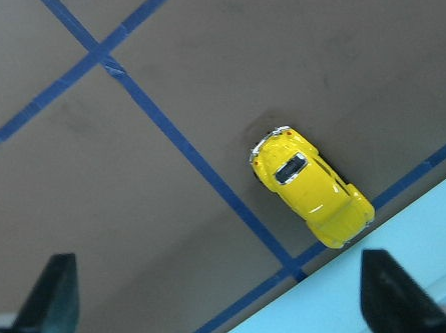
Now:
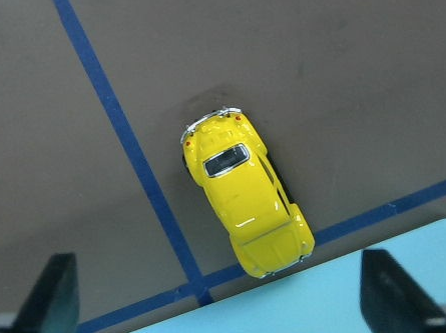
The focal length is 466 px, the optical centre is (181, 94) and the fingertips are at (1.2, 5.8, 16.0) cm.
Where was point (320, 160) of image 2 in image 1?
[360, 145]
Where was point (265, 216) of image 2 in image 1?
[330, 201]
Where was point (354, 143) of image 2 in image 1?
[383, 124]
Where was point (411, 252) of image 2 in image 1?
out of view
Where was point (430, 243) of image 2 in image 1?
out of view
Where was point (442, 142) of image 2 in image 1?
out of view
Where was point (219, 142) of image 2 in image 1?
[281, 156]
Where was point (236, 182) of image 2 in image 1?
[302, 183]
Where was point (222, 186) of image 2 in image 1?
[292, 188]
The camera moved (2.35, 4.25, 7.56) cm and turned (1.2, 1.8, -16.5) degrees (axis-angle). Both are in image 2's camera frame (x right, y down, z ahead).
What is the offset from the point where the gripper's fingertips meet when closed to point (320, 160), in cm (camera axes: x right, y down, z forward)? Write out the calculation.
Match in image 1: (360, 145)
Lens distortion: small
With the camera's turn undone = (360, 145) rotated by (-1.2, -1.8, 16.5) degrees = (321, 201)
Disparity in y = 201 - 160 = 41 px
Pixels from centre = 201 - 94 = 107 px
Depth = (focal length * move down - pixels from centre * move ahead) / disparity = (466 * 4.25 - 107 * 7.56) / 41 = (1980.5 - 808.92) / 41 = 1171.58 / 41 = 28.6 cm
Right of the camera = (x - centre x) * depth / focal length = (320 - 181) * 28.6 / 466 = 8.5 cm
Down from the camera = (y - centre y) * depth / focal length = (160 - 94) * 28.6 / 466 = 4.1 cm
Offset = (right, down, depth) - fingertips = (8.5, 4.1, 28.6) - (1.2, 5.8, 16.0) = (7.3, -1.7, 12.6) cm
Between the fingers? no
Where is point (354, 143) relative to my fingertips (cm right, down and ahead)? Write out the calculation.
Match in image 1: (383, 124)
Lens distortion: small
With the camera's turn undone = (383, 124) rotated by (-1.2, -1.8, 16.5) degrees = (349, 187)
Disparity in y = 187 - 143 = 44 px
Pixels from centre = 187 - 94 = 93 px
Depth = (focal length * move down - pixels from centre * move ahead) / disparity = (466 * 4.25 - 93 * 7.56) / 44 = (1980.5 - 703.08) / 44 = 1277.42 / 44 = 29.0 cm
Right of the camera = (x - centre x) * depth / focal length = (354 - 181) * 29.0 / 466 = 10.8 cm
Down from the camera = (y - centre y) * depth / focal length = (143 - 94) * 29.0 / 466 = 3.0 cm
Offset = (right, down, depth) - fingertips = (10.8, 3.0, 29.0) - (1.2, 5.8, 16.0) = (9.6, -2.8, 13.0) cm
Between the fingers? no
